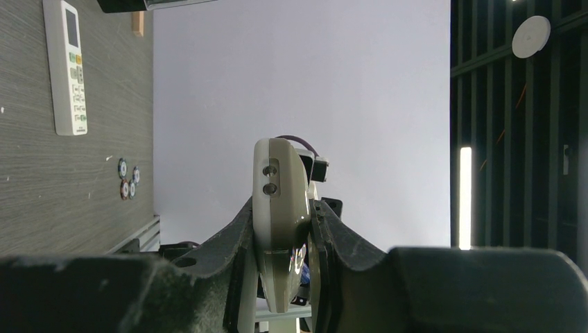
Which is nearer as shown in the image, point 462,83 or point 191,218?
point 191,218

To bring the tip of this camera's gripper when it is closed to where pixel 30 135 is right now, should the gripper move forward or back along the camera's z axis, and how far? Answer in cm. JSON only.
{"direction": "forward", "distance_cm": 15.3}

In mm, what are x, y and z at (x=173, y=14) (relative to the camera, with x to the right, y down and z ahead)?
(-329, -415, 810)

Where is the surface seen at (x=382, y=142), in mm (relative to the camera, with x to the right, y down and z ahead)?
(278, -78, 944)

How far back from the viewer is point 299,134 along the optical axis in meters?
0.889

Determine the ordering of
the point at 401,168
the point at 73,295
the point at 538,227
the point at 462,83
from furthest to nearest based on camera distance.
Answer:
the point at 462,83
the point at 538,227
the point at 401,168
the point at 73,295

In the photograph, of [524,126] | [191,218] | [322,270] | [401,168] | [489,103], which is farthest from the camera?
[489,103]

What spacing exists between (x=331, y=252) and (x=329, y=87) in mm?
866

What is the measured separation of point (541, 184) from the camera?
2.075 m

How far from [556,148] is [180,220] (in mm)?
2326

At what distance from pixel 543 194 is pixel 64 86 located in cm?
267.3

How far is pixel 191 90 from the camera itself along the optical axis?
822 millimetres

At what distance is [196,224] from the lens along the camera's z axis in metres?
0.837

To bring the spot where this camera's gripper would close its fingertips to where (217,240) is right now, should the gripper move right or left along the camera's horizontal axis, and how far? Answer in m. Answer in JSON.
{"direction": "left", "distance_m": 0.021}

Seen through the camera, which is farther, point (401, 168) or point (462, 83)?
point (462, 83)

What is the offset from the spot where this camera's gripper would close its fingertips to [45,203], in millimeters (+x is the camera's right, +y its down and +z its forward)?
(-271, 22, 177)

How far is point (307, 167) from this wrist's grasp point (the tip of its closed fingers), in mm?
180

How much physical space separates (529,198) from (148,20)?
8.125 feet

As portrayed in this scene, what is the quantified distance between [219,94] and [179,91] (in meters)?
0.107

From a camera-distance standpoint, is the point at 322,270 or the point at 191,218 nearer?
the point at 322,270

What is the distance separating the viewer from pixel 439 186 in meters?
0.992

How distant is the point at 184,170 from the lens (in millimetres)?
824

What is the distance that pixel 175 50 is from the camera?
81.1 cm

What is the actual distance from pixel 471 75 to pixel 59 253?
2.981 metres

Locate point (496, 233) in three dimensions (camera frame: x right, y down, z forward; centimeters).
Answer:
(159.4, 52.2, 234.0)

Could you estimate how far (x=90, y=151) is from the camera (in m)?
0.432

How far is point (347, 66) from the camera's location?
0.913 metres
